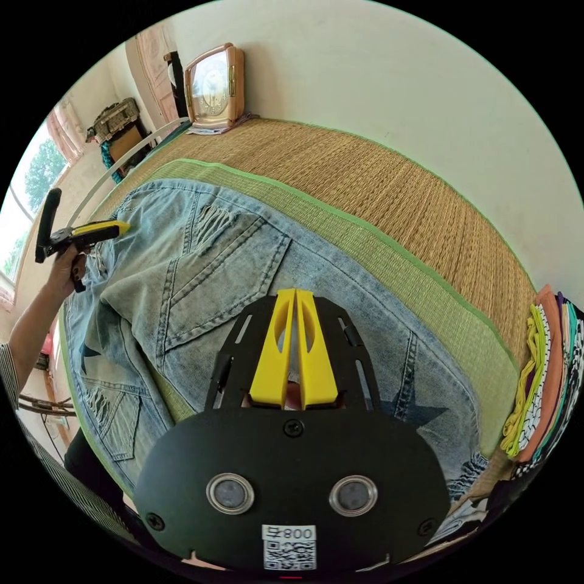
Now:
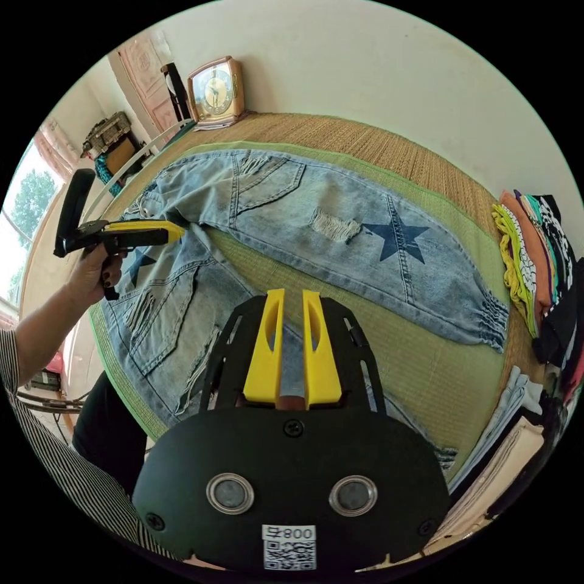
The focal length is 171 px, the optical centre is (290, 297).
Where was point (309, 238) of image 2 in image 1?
hidden
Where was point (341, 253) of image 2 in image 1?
hidden
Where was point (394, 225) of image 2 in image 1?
[396, 405]
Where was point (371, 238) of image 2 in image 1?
hidden
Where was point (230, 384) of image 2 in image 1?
on the gripper
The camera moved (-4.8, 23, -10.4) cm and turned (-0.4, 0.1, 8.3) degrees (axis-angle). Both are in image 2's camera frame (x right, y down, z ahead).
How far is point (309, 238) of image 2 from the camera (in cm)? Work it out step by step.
Same point in image 1: hidden, so can't triangulate
Depth ≈ 26.2 cm
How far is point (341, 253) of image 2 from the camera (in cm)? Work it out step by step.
Same point in image 1: hidden, so can't triangulate
Depth ≈ 24.9 cm
